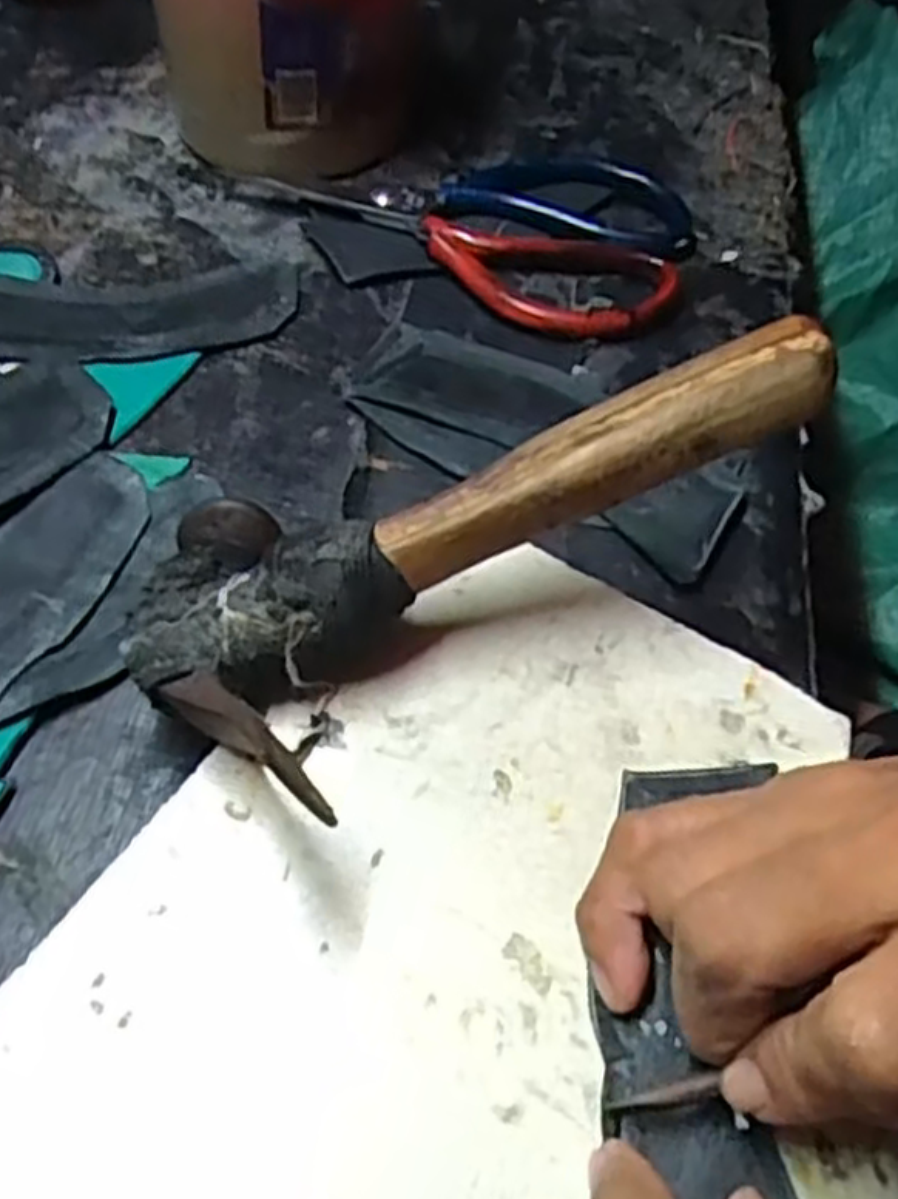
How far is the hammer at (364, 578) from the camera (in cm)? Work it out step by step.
Edges: (273, 775), (811, 318)
Physical span parallel to the image plane ≈ 18.0 cm
Span in the image = √((811 − 273)² + (775 − 318)²) = 706 px
Focal length ≈ 1060 px
Depth = focal length × physical span ÷ span in the image = 1060 × 18.0 ÷ 706 = 27.0 cm
